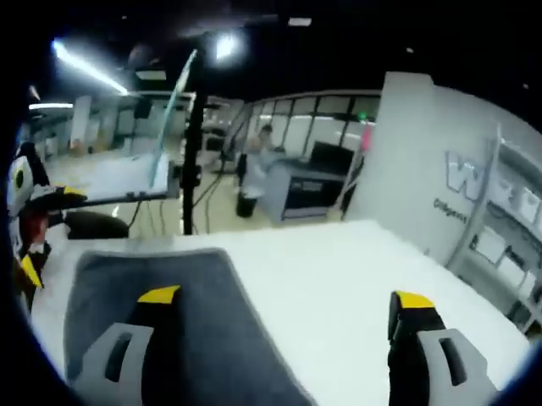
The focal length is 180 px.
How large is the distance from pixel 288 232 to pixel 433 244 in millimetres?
2166

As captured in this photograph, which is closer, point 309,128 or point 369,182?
point 369,182

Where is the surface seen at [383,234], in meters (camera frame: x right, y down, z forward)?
(0.426, 0.096, 0.675)

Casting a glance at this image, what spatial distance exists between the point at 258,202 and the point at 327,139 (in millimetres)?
2187

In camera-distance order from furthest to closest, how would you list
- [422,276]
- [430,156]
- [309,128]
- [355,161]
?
1. [309,128]
2. [355,161]
3. [430,156]
4. [422,276]

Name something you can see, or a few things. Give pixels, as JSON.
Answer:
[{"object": "towel", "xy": [102, 279]}]

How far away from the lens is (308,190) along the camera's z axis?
2.117 metres

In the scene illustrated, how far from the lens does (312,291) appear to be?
31.9 centimetres

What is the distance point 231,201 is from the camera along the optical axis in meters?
2.480

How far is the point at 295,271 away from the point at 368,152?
2366 millimetres

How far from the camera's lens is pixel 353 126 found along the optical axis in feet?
9.772

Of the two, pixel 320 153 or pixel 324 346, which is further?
pixel 320 153

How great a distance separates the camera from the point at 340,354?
194mm

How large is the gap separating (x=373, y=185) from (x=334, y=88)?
93.89 inches

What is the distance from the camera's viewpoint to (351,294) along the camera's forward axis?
1.065 feet

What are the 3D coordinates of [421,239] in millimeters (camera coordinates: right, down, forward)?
(1745, 350, 1757)

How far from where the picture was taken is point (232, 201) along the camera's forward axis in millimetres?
2484

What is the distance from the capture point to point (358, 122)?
2.880 metres
